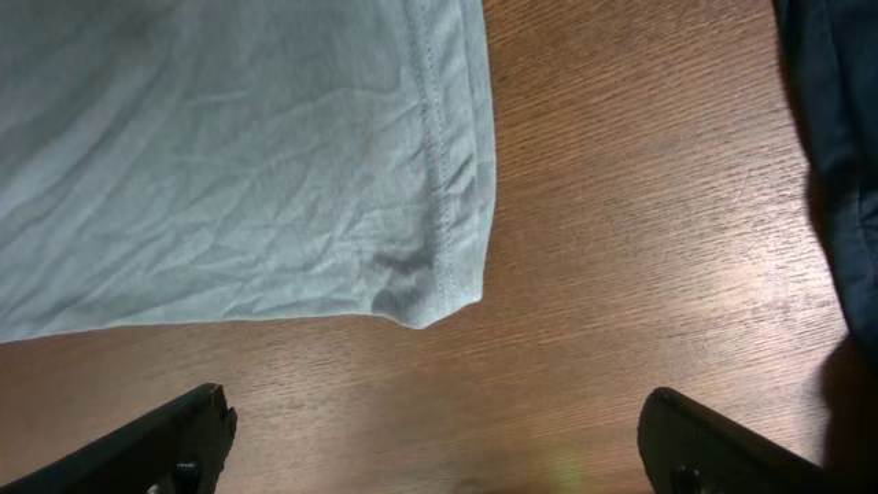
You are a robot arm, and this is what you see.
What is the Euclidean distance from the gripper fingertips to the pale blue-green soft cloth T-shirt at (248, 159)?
6.6 in
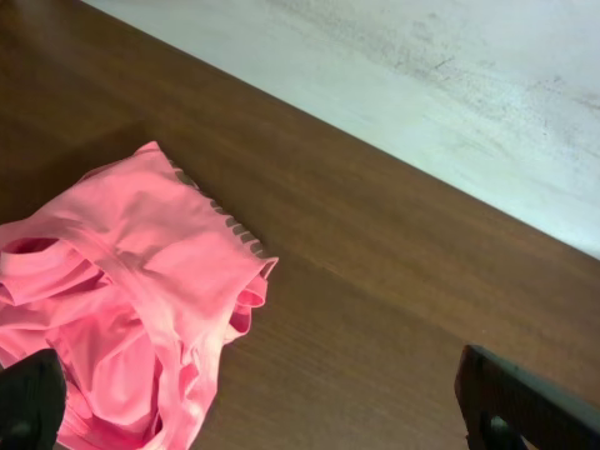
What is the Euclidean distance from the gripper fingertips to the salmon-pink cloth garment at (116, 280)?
9.4 in
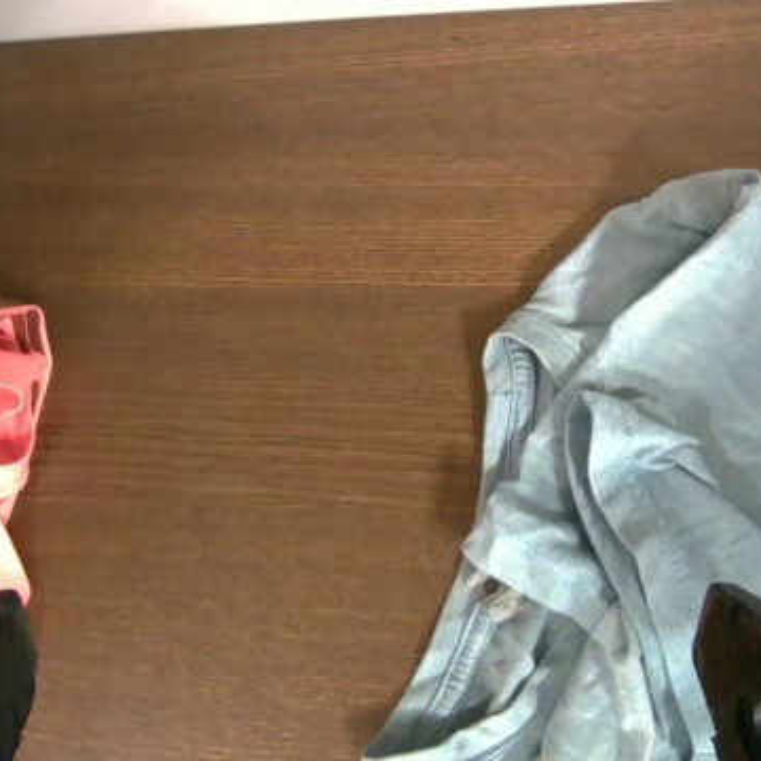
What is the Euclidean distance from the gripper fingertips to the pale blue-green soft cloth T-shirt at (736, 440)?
9.5 in
